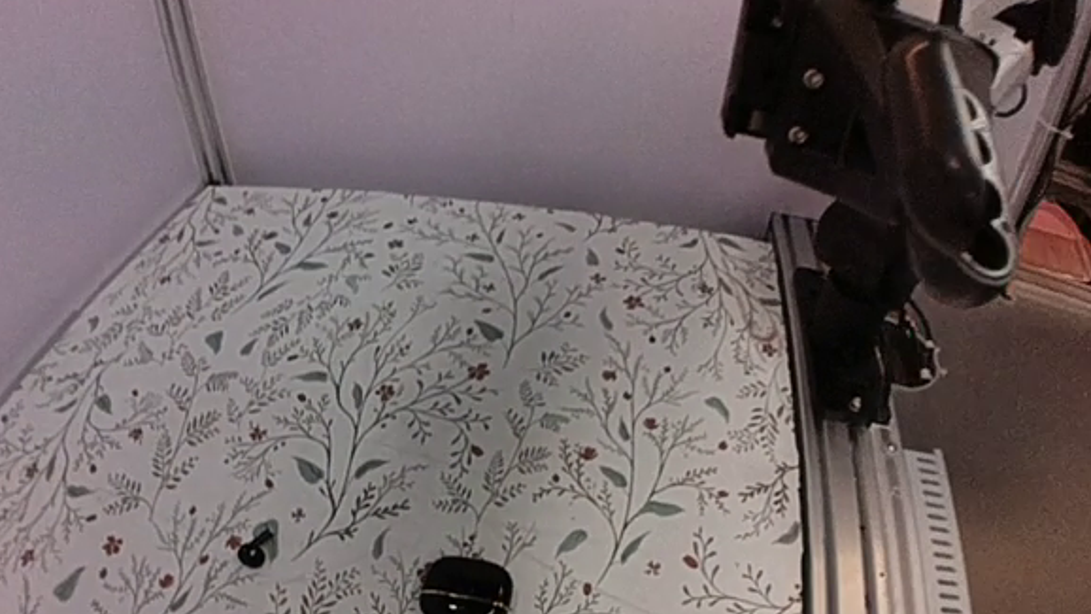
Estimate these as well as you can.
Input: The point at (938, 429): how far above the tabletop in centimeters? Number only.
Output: 0.0
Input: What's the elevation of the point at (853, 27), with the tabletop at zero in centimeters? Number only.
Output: 32.4
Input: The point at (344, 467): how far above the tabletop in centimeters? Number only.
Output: 0.0
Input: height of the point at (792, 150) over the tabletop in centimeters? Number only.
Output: 27.6
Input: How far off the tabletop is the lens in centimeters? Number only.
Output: 36.3
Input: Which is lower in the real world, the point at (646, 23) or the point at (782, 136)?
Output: point at (646, 23)
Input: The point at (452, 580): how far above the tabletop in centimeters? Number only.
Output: 2.1
